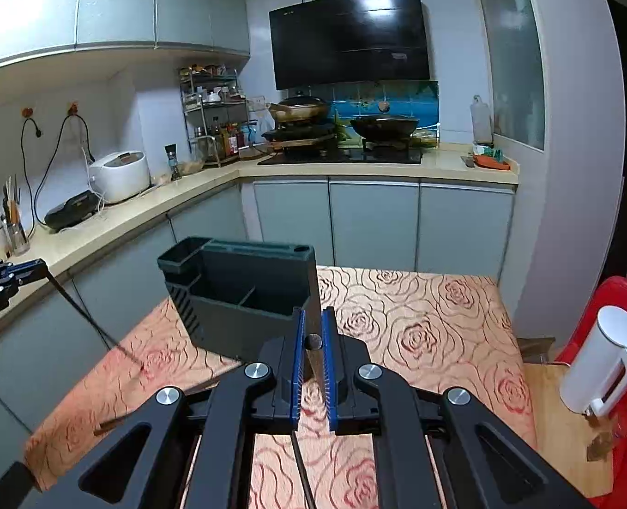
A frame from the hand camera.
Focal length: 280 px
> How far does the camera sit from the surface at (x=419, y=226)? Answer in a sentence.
I'd estimate 1064 mm.
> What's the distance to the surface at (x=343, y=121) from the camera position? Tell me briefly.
Maybe 1492 mm.
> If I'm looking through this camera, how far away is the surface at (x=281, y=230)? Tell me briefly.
Estimated at 1320 mm.
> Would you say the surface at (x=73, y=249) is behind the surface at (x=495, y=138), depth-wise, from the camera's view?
Nope.
